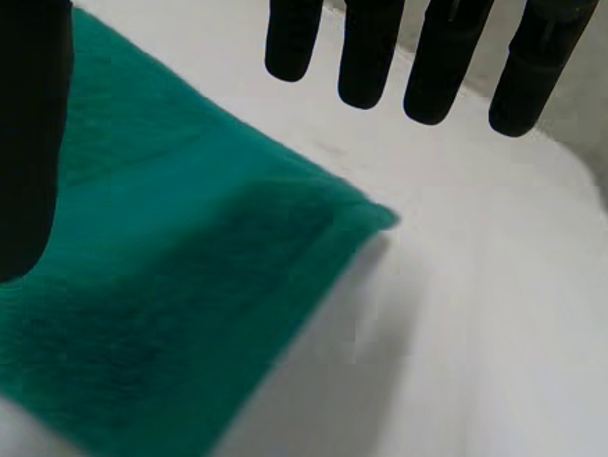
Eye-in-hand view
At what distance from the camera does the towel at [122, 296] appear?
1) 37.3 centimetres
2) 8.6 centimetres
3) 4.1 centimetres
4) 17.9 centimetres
4)

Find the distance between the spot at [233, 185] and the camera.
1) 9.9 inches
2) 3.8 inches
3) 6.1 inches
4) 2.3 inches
1)

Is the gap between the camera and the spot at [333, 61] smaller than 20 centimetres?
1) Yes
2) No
2)

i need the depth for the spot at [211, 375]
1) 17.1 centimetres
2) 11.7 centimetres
1)

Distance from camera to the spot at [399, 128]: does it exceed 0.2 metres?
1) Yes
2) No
1)

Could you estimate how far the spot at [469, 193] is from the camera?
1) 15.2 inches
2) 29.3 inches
1)

